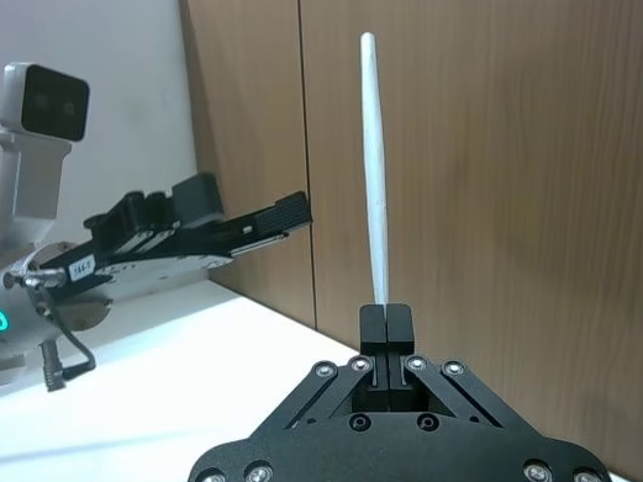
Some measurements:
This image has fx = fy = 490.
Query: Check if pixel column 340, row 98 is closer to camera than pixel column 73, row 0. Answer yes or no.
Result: yes
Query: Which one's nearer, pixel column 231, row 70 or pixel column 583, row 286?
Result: Comparing pixel column 231, row 70 and pixel column 583, row 286, the smaller distance from the camera belongs to pixel column 583, row 286.
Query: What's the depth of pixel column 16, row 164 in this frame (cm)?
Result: Relative to the camera, pixel column 16, row 164 sits at a depth of 31.5 centimeters.
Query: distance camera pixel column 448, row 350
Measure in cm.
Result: The estimated depth of pixel column 448, row 350 from the camera is 56.5 centimeters.
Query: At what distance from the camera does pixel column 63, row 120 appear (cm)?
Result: Pixel column 63, row 120 has a depth from the camera of 32.6 centimeters.
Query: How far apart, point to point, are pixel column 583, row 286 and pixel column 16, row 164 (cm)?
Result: The direct distance between pixel column 583, row 286 and pixel column 16, row 164 works out to 45.2 centimeters.
